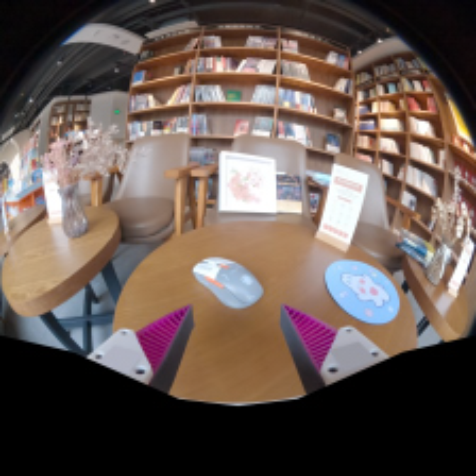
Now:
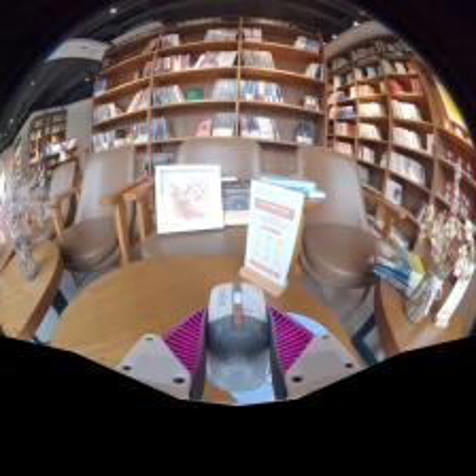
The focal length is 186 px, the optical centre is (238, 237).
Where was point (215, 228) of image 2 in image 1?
[269, 213]
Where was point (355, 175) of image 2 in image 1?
[380, 182]
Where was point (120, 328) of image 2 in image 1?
hidden
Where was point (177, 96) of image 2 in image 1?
[219, 96]
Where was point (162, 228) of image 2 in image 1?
[224, 206]
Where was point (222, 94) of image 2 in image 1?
[261, 99]
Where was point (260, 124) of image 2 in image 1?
[295, 130]
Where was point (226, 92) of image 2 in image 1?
[265, 97]
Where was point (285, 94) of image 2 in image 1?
[318, 105]
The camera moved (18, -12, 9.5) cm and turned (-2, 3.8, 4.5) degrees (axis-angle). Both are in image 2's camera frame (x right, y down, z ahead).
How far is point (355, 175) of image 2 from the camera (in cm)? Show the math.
In image 1: (380, 182)
Lens distortion: too large to triangulate
Depth by eye ≈ 90.6 cm
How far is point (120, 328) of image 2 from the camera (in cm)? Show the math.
In image 1: hidden, so can't triangulate
Depth by eye ≈ 26.0 cm
